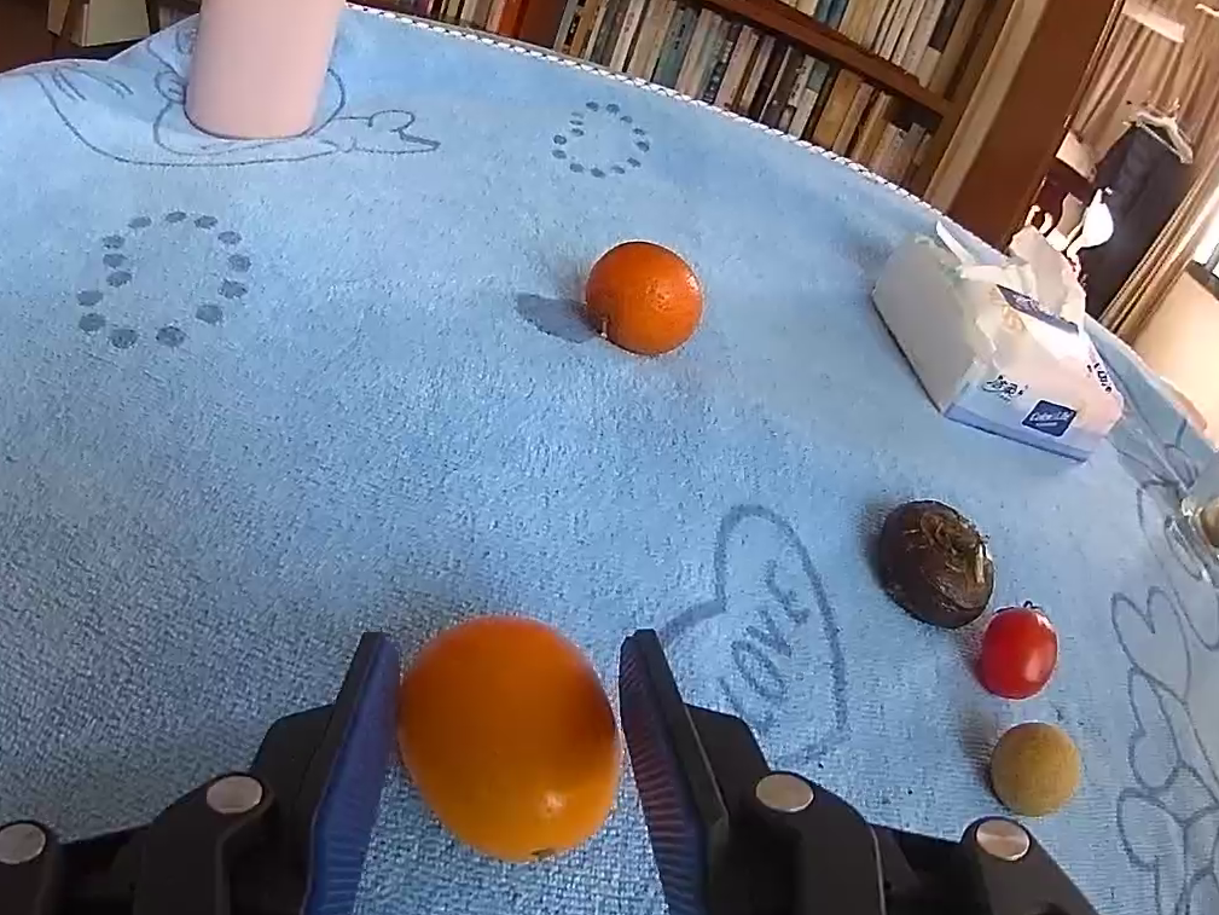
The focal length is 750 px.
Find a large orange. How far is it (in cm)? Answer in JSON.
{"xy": [505, 725], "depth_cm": 10.5}
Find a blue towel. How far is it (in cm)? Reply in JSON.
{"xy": [22, 442], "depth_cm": 13.8}
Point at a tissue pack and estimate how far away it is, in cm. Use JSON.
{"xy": [996, 343], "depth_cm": 26.3}
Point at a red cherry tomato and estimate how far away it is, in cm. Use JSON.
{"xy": [1022, 644], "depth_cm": 17.3}
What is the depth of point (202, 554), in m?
0.142
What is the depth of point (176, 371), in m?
0.170
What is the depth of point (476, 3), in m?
1.401
